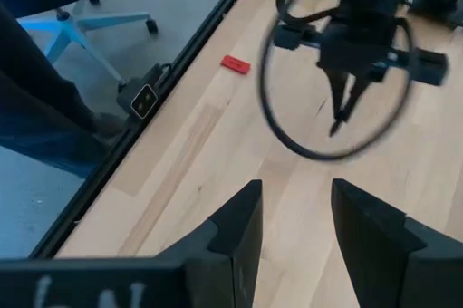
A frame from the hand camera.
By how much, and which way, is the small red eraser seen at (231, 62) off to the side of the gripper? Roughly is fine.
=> Left by 9 cm
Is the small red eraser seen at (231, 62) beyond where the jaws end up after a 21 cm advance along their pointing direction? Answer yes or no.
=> Yes
